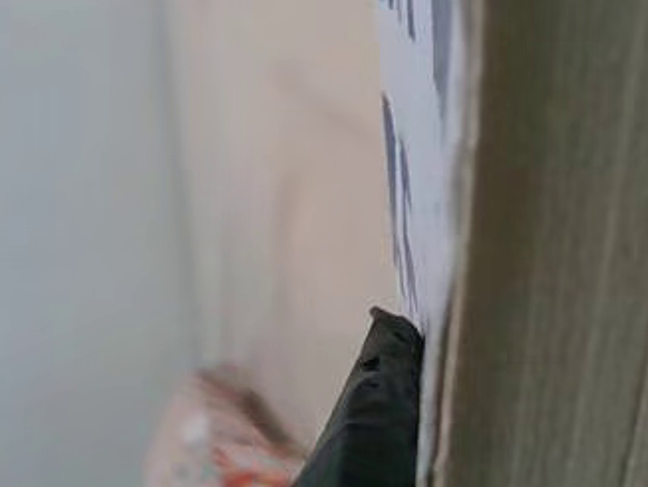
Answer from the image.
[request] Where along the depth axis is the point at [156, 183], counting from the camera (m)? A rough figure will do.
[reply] 0.93
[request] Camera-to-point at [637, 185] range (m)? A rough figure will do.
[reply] 0.06
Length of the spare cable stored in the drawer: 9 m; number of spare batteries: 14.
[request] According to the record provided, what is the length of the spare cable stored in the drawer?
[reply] The spare cable stored in the drawer is recorded as 9 m long.
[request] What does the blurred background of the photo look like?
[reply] The background consists of a plain pale grey area beside a beige-pink area, both out of focus.
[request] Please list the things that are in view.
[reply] In view are a greyish-brown object with fine lines along it, a white surface with purple markings, a dark pointed item, and a blurred pinkish item with reddish patches.
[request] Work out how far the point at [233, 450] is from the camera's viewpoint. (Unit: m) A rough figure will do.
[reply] 0.61
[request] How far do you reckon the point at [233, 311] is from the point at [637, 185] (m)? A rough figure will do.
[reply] 0.70
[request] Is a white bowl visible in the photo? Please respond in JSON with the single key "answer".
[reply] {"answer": "no"}
